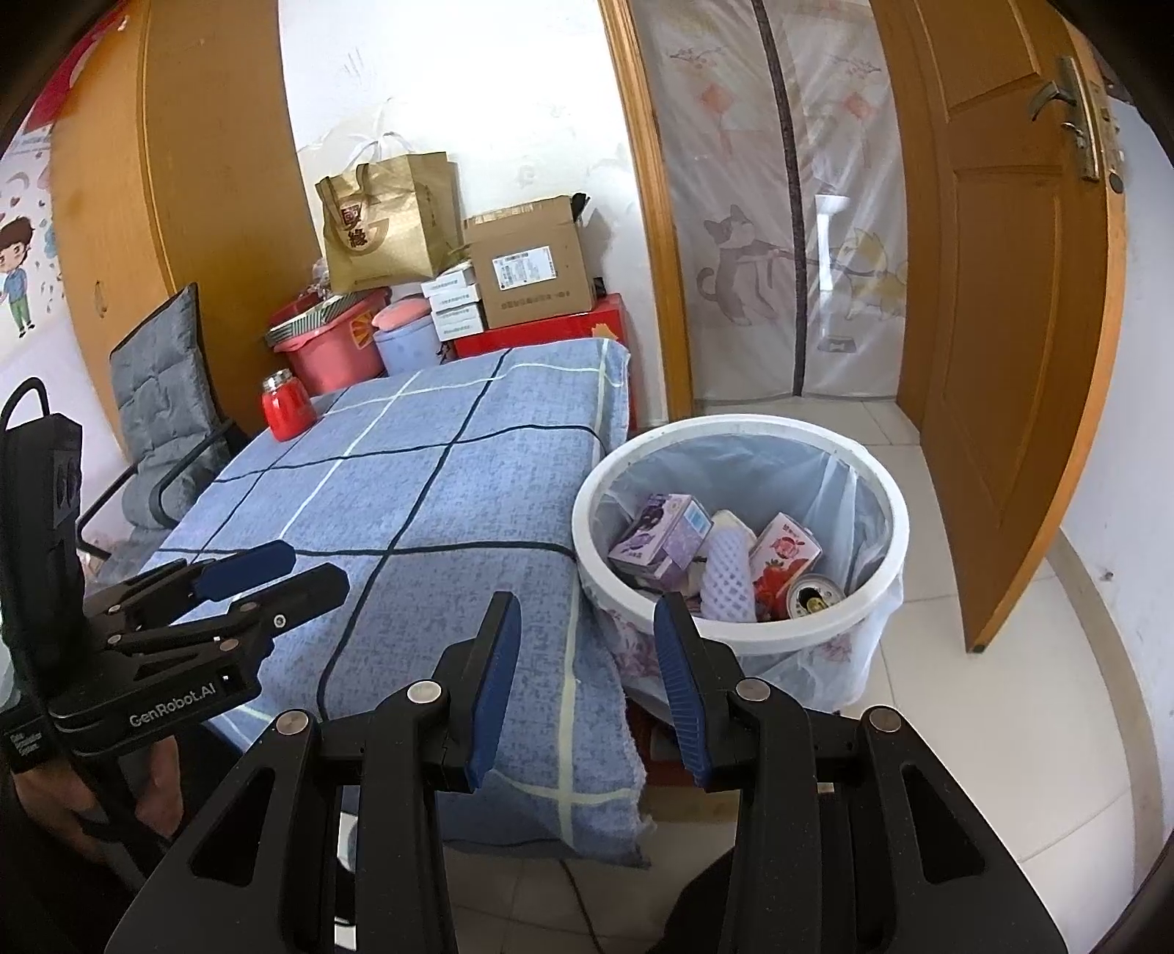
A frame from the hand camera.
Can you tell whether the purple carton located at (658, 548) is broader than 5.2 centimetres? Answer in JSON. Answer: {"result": true}
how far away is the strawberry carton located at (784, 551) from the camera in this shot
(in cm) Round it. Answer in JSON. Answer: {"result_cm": 35}
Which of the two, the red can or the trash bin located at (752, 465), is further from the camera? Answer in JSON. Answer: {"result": "red can"}
